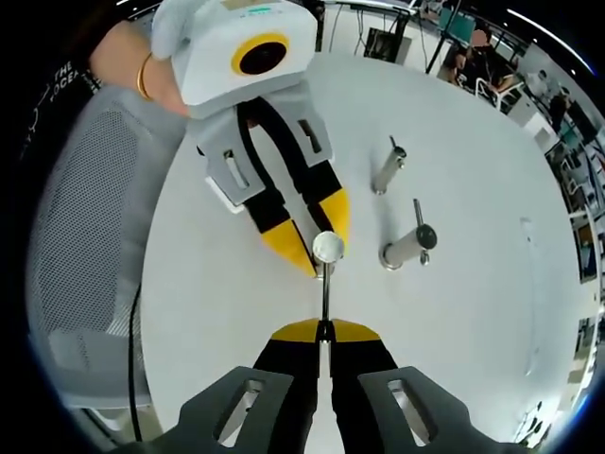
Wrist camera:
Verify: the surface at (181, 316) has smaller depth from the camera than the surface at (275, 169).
Yes.
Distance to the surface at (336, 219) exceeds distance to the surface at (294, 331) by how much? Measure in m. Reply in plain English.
0.044m.
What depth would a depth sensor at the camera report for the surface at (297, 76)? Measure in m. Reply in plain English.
Its depth is about 0.093m.
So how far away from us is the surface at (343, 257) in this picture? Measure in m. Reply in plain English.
0.181m, roughly.
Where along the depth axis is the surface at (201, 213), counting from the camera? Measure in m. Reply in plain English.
0.189m, roughly.
